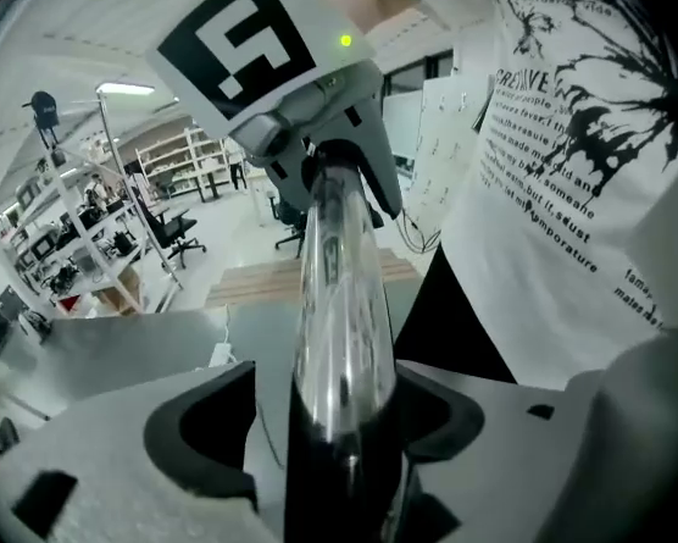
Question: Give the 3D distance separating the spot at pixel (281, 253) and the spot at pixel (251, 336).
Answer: I get 4.4 feet.

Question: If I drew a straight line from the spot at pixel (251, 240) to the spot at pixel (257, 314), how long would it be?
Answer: Estimated: 5.3 feet.

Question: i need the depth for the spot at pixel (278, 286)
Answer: Approximately 4.7 feet.

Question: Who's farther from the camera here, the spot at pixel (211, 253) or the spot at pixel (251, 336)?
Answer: The spot at pixel (211, 253) is further.

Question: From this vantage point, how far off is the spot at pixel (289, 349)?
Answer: Estimated at 3.1 feet.

